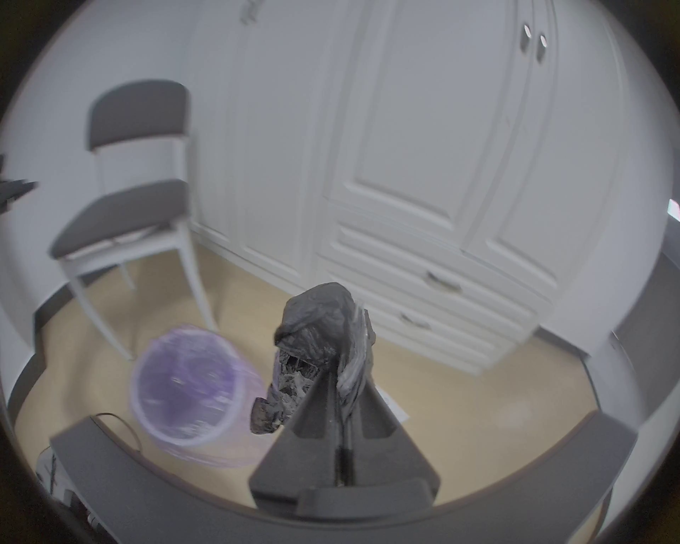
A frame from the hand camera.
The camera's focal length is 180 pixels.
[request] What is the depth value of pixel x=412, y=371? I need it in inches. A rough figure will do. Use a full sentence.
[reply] The z-distance from the camera to pixel x=412, y=371 is 24 in.
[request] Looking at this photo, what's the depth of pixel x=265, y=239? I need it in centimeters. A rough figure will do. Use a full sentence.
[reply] Along the camera's viewing axis, pixel x=265, y=239 is 67 cm out.
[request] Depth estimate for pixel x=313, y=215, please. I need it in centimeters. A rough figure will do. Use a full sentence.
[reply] The estimated depth of pixel x=313, y=215 from the camera is 54 cm.
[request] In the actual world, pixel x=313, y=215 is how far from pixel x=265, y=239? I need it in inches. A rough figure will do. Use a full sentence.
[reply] The actual distance between pixel x=313, y=215 and pixel x=265, y=239 is close to 10 in.
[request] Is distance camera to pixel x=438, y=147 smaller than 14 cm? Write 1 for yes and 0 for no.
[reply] 0
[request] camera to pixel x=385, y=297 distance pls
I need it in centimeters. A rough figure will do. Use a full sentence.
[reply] The estimated depth of pixel x=385, y=297 from the camera is 60 cm.
